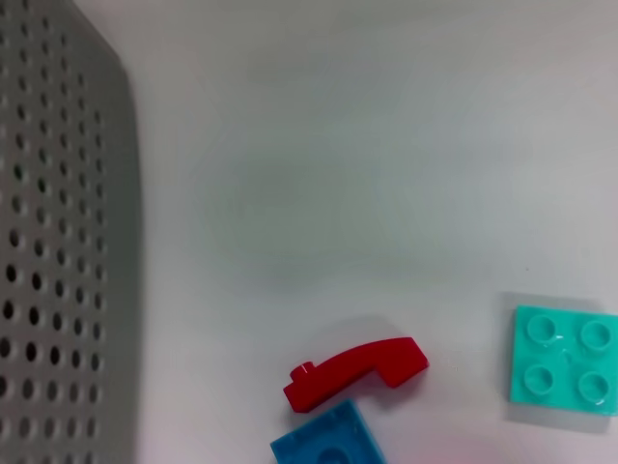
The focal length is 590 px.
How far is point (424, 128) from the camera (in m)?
0.235
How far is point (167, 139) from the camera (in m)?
0.267
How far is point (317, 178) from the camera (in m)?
0.241
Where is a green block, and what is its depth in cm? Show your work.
Pixel: (565, 350)
Opposite edges: (562, 408), (571, 311)
Apparent size = √((571 - 562)² + (408 - 311)²) = 97 px
Actual size ≈ 3.1 cm
Distance from the camera = focal length × actual size / apparent size = 590 × 3.1 / 97 = 18.9 cm
